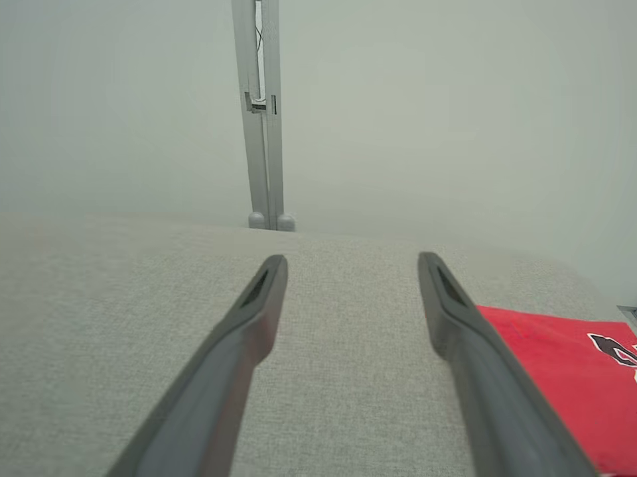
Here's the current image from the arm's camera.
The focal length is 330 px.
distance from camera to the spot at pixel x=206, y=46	0.611 m
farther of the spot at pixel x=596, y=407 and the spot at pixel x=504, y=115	the spot at pixel x=504, y=115
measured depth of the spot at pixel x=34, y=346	0.283 m
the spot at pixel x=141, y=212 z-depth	0.821 m
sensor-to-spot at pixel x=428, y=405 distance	0.248 m
